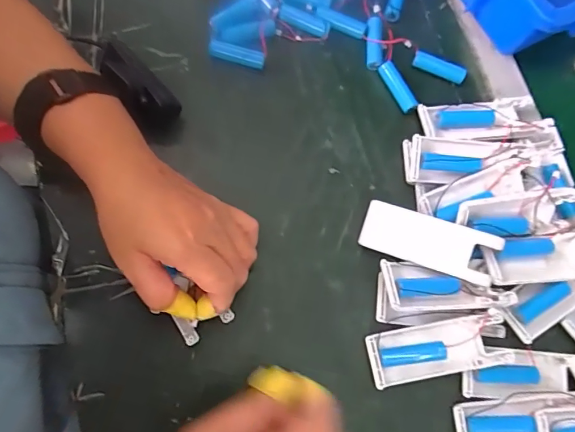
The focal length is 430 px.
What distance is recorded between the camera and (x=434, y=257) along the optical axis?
1.087 feet

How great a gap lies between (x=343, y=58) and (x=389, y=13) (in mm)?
62

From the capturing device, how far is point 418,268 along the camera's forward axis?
1.098 ft

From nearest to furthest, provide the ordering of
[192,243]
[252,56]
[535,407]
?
1. [192,243]
2. [535,407]
3. [252,56]

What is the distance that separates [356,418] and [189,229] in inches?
7.43

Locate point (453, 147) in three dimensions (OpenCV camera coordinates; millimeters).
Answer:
(143, -59, 367)

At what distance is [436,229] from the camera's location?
331mm

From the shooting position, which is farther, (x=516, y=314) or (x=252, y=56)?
(x=252, y=56)

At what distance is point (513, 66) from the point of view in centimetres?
41.3

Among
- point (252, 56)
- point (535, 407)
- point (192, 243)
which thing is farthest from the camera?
point (252, 56)

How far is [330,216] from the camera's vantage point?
1.196ft

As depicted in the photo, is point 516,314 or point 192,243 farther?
point 516,314

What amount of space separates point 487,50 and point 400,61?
90mm

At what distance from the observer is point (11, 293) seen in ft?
0.930

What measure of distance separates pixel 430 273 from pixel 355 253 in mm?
62

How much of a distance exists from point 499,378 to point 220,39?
368 mm

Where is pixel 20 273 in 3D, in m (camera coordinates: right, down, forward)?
(-0.185, 0.040, 0.293)

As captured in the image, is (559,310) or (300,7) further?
(300,7)

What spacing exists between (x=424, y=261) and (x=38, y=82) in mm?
305

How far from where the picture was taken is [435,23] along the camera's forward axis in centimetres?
42.8

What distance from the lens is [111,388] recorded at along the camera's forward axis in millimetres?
307

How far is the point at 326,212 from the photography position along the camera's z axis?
1.199 feet

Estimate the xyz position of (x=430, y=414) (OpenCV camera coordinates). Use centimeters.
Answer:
(11.0, 15.2, 32.8)
